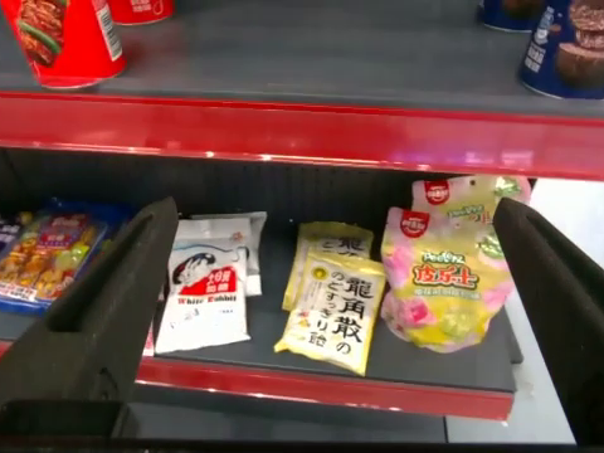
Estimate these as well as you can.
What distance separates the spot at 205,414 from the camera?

0.938 meters.

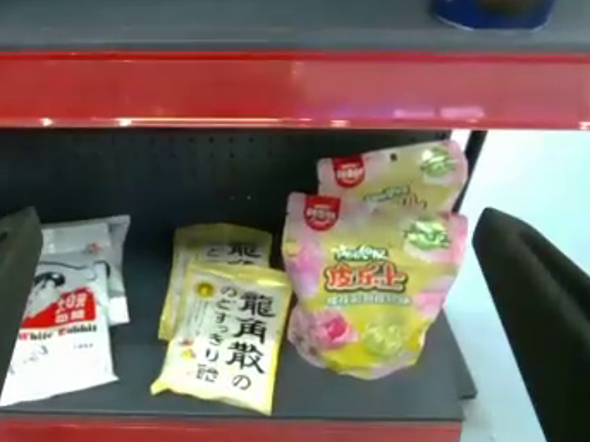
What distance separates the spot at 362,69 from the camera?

0.317 meters.

